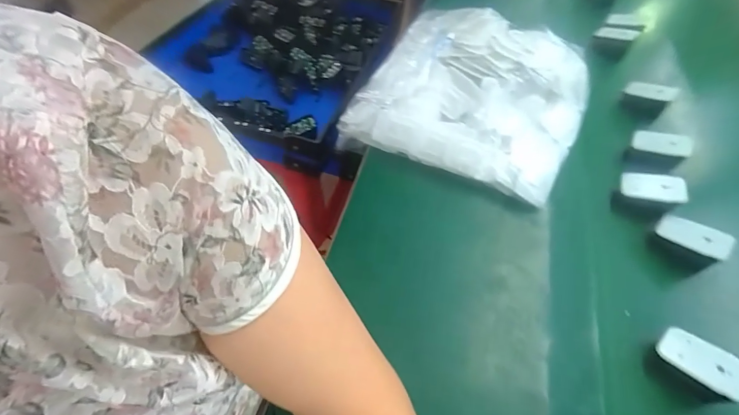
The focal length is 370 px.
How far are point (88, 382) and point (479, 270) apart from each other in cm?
34.8

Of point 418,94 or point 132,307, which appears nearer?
point 132,307

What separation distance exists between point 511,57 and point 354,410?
1.704 ft

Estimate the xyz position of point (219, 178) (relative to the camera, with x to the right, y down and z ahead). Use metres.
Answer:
(-0.066, -0.013, 0.166)

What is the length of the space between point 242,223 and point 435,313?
0.27m

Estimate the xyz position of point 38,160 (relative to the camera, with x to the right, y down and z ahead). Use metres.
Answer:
(-0.100, -0.014, 0.116)

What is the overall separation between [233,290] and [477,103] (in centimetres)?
45.0

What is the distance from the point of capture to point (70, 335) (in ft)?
0.49

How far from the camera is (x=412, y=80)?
518 millimetres

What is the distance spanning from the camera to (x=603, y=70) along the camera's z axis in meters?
0.66

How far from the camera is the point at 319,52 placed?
0.87 meters

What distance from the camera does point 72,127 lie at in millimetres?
123

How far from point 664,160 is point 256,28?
860 mm

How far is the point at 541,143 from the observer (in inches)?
19.28

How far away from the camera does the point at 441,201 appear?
0.45 metres

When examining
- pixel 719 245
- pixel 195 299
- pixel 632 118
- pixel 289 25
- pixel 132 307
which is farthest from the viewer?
pixel 289 25

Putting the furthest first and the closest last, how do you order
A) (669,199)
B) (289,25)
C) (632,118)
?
(289,25) > (632,118) > (669,199)

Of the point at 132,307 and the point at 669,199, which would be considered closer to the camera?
the point at 132,307

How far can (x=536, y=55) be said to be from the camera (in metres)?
0.54

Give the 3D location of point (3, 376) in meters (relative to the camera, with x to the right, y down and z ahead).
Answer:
(-0.137, 0.063, 0.142)

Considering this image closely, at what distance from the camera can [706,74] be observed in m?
1.31

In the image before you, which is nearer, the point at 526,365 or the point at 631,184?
the point at 526,365

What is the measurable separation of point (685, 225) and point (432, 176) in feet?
0.97
